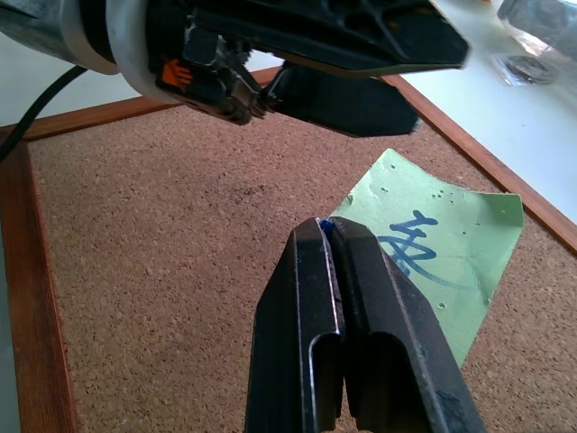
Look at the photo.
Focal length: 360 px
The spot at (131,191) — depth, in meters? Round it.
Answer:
0.20 m
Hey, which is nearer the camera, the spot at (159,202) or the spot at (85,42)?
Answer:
The spot at (85,42)
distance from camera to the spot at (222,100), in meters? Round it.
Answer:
0.11 m
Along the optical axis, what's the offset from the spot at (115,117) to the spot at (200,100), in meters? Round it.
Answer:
-0.12 m
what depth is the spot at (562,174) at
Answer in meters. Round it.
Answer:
0.24 m
